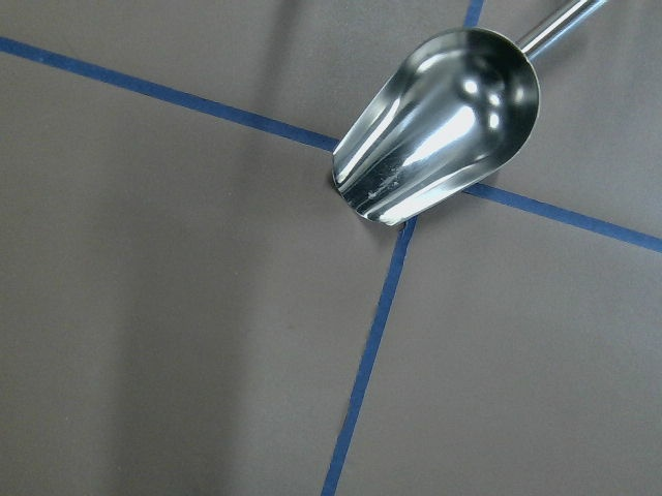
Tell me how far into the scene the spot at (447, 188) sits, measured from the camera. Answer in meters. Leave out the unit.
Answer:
0.332
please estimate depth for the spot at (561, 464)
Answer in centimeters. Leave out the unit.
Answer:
37.0
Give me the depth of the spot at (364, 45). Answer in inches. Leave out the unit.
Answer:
13.8
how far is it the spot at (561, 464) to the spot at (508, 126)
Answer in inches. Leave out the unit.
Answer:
10.3
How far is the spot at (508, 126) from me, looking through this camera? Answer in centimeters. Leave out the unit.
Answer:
32.3
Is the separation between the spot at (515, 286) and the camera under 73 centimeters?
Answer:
yes
